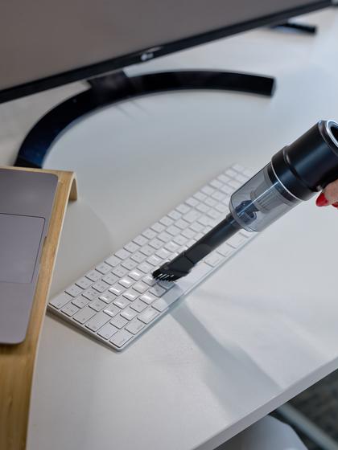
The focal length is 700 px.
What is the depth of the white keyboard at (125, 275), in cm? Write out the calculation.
Edges: (59, 315), (250, 173)
True span ≈ 28.9 cm
Span in pixels = √((250 - 59)² + (315 - 173)²) = 238 px
Depth = focal length · true span / span in pixels = 700 · 28.9 / 238 = 85.0 cm
